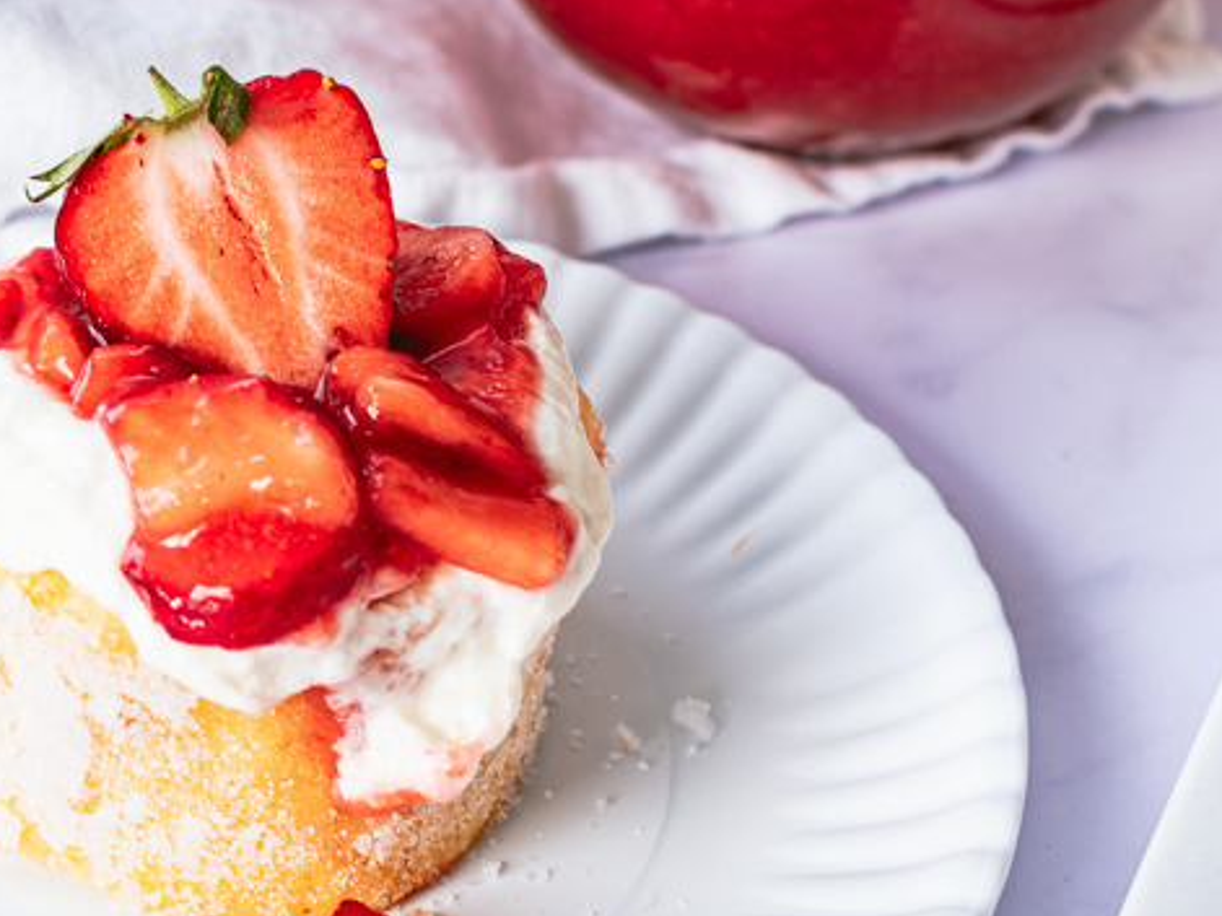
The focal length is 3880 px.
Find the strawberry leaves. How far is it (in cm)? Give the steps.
Position in the image: (175, 112)
Edges: (24, 188), (245, 86)
Apparent span = sqrt((245 - 24)^2 + (188 - 86)^2) = 243 px
True span: about 2.3 cm
Depth = focal length * true span / apparent span = 3880 * 2.3 / 243 = 36.7 cm
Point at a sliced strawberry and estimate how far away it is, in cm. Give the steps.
Position in the image: (237, 227)
Edges: (60, 216), (393, 234)
Apparent span = sqrt((393 - 60)^2 + (234 - 216)^2) = 333 px
True span: about 3.2 cm
Depth = focal length * true span / apparent span = 3880 * 3.2 / 333 = 37.3 cm
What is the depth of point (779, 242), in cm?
48.5
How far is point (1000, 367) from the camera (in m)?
0.463
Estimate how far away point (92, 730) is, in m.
0.374
